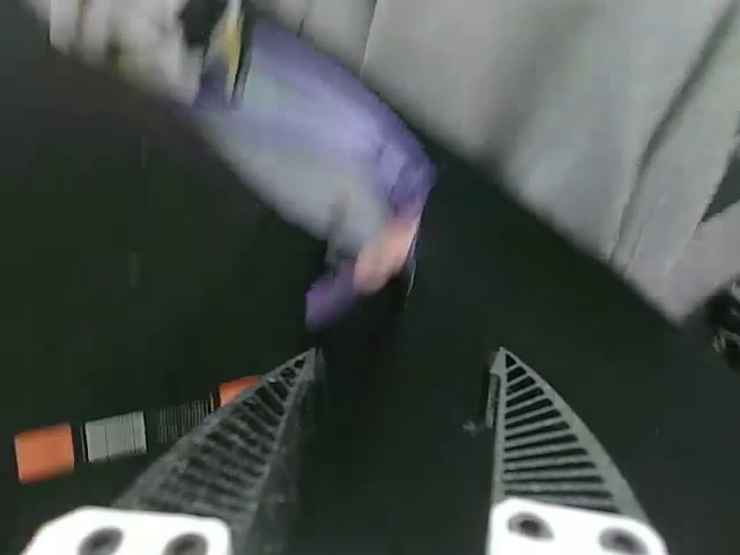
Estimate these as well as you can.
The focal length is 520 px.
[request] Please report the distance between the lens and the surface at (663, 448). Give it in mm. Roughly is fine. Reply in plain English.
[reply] From the lens, the surface at (663, 448) is about 352 mm away.
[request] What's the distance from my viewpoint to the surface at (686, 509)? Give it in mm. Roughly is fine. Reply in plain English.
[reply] The photo places the surface at (686, 509) at a depth of 333 mm.
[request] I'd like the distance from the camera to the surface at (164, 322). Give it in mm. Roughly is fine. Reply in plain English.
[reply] Looking through the camera, the surface at (164, 322) is about 322 mm away.
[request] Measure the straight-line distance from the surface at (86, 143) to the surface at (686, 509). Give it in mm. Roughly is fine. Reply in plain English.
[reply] The surface at (86, 143) and the surface at (686, 509) sit about 474 mm from each other.
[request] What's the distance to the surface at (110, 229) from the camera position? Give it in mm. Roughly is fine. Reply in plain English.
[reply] From the lens, the surface at (110, 229) is about 347 mm away.
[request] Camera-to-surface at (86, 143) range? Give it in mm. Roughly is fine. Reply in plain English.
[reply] The surface at (86, 143) sits 381 mm from the camera.
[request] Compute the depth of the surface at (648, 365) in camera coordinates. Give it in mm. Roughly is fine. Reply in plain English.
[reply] The camera's distance to the surface at (648, 365) comes out to 384 mm.
